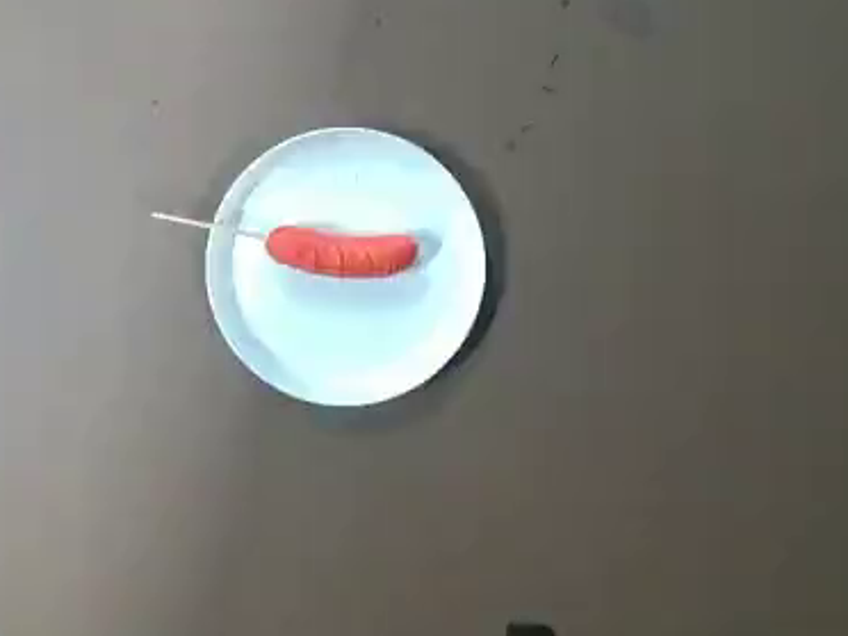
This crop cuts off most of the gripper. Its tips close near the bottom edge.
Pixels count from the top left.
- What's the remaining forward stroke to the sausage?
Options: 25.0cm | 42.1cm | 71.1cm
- 42.1cm
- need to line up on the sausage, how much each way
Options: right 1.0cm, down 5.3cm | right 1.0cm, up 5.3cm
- right 1.0cm, up 5.3cm
